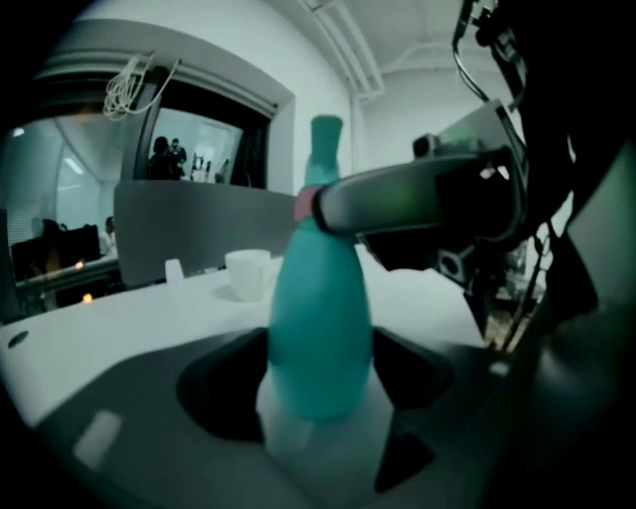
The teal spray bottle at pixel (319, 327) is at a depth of 0.073 metres.
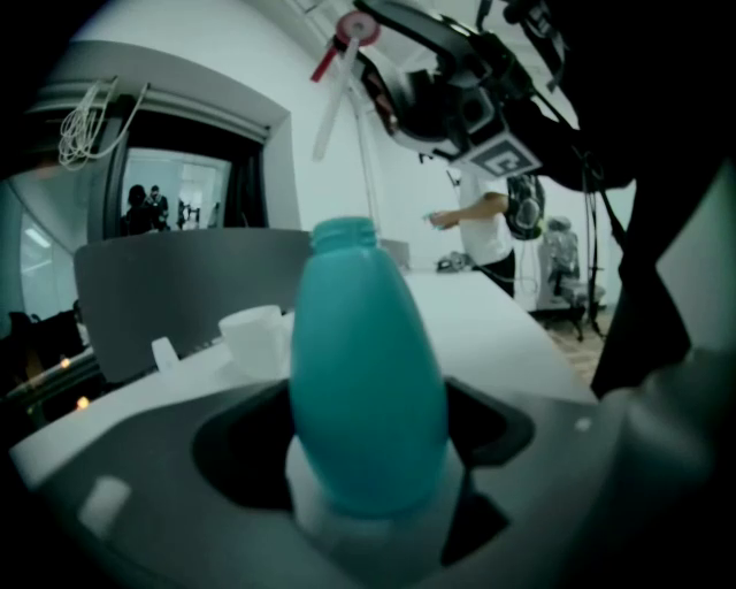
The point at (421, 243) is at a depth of 1.843 metres.
